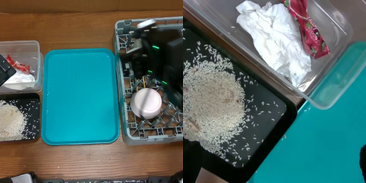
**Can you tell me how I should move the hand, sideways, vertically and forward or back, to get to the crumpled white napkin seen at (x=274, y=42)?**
Move the gripper 1.4 centimetres to the left, 2.1 centimetres up and 23.1 centimetres forward.

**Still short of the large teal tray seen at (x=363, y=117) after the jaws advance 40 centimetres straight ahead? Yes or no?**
no

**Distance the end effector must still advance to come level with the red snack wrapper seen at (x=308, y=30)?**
Approx. 22.8 centimetres.

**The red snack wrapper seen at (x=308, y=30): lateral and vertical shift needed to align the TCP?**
Jog 4.5 centimetres to the right and 4.2 centimetres up.

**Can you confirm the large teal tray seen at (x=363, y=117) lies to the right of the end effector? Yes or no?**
yes

